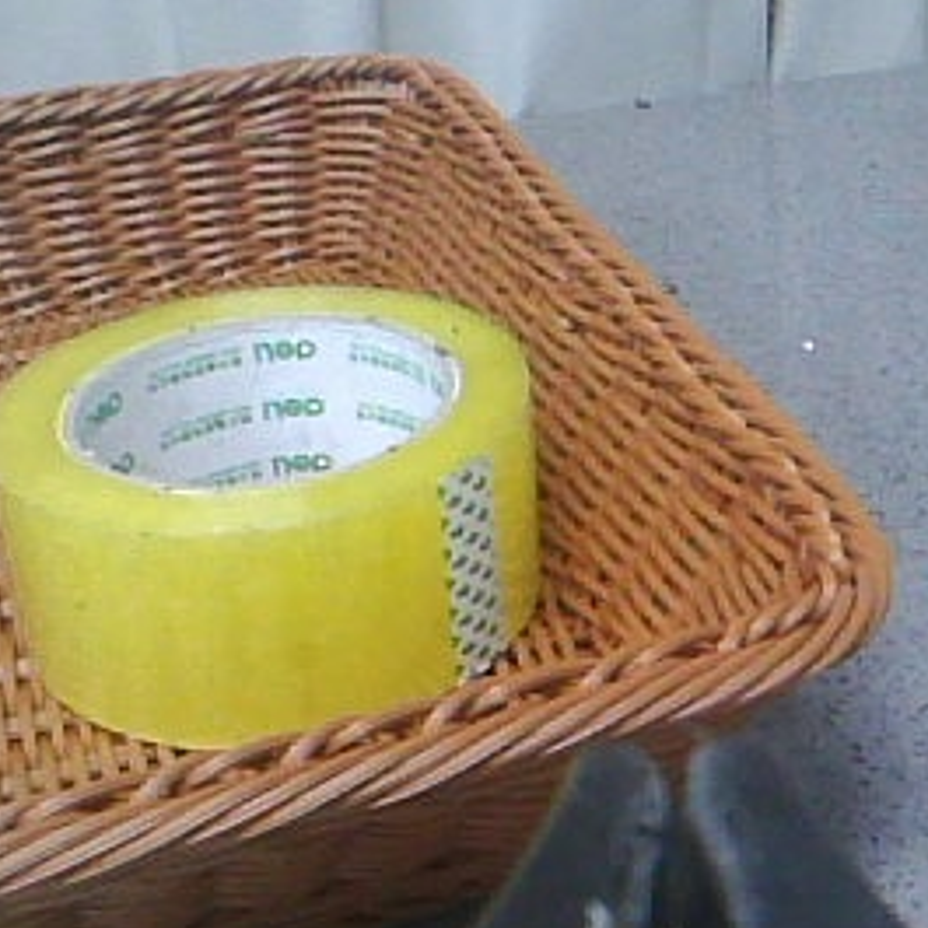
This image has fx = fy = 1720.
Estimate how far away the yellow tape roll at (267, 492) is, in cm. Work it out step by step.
Actual size: about 10.3 cm
Edges: (12, 569), (533, 444)
Apparent size = sqrt((533 - 12)^2 + (569 - 444)^2) = 536 px
Depth = focal length * actual size / apparent size = 1720 * 10.3 / 536 = 33.1 cm
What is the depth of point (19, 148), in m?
0.51
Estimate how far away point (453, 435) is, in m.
0.34
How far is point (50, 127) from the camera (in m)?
0.51
